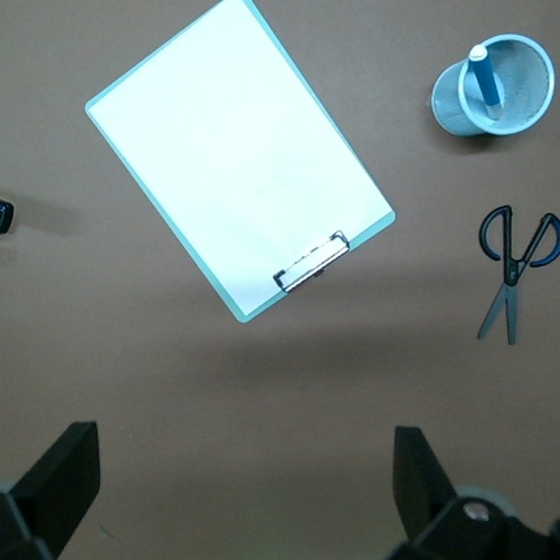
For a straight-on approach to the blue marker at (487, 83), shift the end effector 21 cm to the right and 19 cm up.
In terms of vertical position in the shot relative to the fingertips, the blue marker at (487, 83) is further up.
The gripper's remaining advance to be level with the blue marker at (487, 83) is 34 cm.
